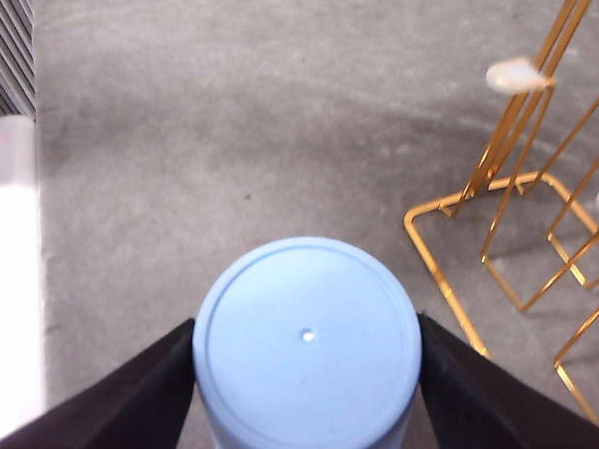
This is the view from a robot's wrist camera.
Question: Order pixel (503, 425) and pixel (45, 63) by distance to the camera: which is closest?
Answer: pixel (503, 425)

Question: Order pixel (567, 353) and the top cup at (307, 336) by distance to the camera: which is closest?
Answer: top cup at (307, 336)

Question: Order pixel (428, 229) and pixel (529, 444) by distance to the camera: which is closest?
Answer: pixel (529, 444)

